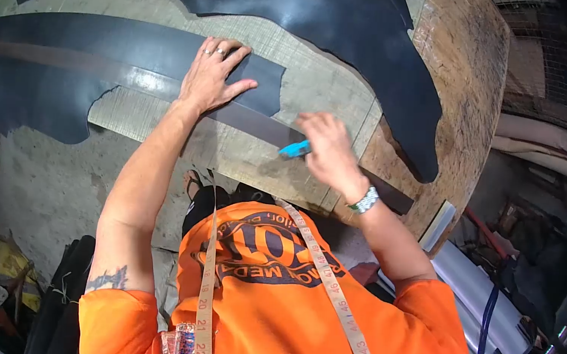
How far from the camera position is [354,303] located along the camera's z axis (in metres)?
0.20

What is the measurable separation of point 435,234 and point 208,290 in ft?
2.45

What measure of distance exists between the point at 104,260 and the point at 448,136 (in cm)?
85.5

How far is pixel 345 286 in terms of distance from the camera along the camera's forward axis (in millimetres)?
233

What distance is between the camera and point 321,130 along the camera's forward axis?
38.8 centimetres

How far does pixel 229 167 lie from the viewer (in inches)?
18.32

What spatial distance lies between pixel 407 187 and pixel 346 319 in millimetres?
521

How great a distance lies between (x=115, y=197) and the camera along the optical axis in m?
0.23

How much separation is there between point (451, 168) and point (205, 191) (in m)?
1.26

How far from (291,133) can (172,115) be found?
236 mm

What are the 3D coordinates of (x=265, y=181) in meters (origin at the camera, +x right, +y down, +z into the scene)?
(-0.039, 0.010, 0.490)

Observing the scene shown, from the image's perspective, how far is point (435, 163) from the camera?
0.60 meters

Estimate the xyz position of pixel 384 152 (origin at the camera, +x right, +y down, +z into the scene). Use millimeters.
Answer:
(257, -65, 549)

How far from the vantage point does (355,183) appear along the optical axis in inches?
14.67

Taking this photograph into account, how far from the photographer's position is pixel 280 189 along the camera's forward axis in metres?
0.50

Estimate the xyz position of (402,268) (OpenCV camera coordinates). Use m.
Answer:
(0.198, 0.142, 0.320)

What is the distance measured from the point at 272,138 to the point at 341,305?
341 mm

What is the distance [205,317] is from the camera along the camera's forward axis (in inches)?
6.72
